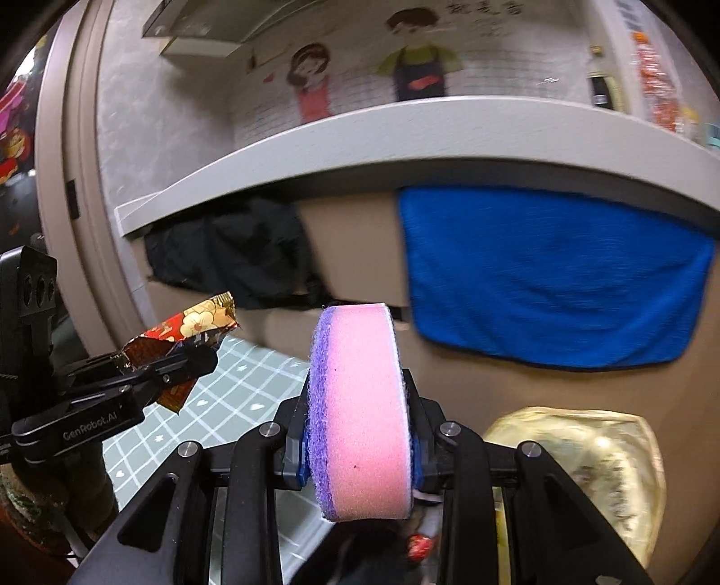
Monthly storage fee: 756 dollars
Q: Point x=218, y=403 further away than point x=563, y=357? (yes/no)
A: Yes
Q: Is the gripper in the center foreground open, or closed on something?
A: Closed on something
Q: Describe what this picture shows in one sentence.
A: A black gripper holds a pink and purple sponge in front of a brown panel with a blue cloth hanging on it, while another gripper at the left holds a red and gold packet.
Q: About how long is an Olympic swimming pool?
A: An Olympic swimming pool is 50 meters long.
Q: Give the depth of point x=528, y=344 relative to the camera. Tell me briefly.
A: Around 24 cm.
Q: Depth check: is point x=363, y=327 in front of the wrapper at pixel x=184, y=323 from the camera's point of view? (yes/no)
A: Yes
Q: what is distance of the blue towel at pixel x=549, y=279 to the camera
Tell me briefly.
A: I'd estimate 21 cm.
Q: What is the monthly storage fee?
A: The monthly storage fee is 756 dollars.
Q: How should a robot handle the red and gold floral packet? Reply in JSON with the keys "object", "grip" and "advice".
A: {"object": "red and gold floral packet", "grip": "light pinch", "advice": "Hold it gently by an edge and avoid crushing or tearing it."}
